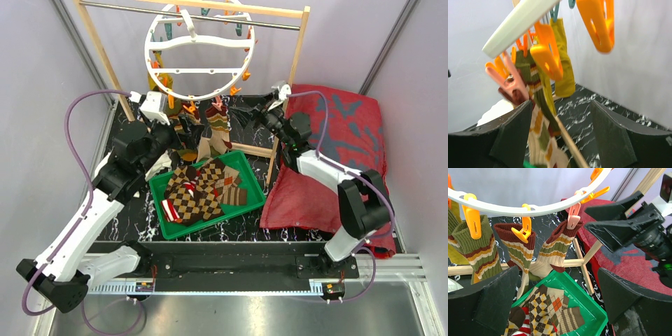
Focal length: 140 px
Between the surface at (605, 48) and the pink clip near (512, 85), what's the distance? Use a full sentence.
The segment joining the surface at (605, 48) and the pink clip near (512, 85) has a length of 10.5 centimetres.

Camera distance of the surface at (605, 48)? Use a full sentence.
The camera's distance to the surface at (605, 48) comes out to 11.1 centimetres.

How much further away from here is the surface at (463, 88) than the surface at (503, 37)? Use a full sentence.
Measured from the camera, the surface at (463, 88) sits behind the surface at (503, 37) by 50.8 centimetres.

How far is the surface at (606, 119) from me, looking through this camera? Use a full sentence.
The z-distance from the camera to the surface at (606, 119) is 9.4 centimetres.

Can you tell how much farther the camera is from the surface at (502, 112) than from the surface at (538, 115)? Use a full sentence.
With the surface at (538, 115) set to zero depth, the surface at (502, 112) sits at 33.4 centimetres.

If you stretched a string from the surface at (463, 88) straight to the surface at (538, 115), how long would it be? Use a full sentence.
A straight line from the surface at (463, 88) to the surface at (538, 115) would be 60.5 centimetres long.

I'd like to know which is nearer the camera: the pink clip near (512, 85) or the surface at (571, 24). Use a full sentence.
Between the pink clip near (512, 85) and the surface at (571, 24), the lens is nearest to the pink clip near (512, 85).

